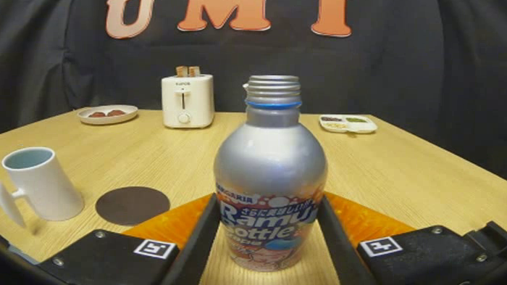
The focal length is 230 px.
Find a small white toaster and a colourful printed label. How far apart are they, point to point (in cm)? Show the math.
Small white toaster: pixel (187, 100), depth ≈ 63.9 cm
Colourful printed label: pixel (269, 229), depth ≈ 12.1 cm
Difference across the image ≈ 24.3 cm
Depth difference = 63.9 − 12.1 = 51.8 cm
Straight-line distance = √(difference across the image² + depth difference²) = √(24.3² + 51.8²) = 57.2 cm
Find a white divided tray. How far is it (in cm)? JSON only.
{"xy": [347, 122], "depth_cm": 63.5}
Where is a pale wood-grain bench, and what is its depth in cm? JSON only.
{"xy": [429, 185], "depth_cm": 27.9}
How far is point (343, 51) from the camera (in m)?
0.81
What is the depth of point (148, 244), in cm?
7.2
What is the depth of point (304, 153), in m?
0.12
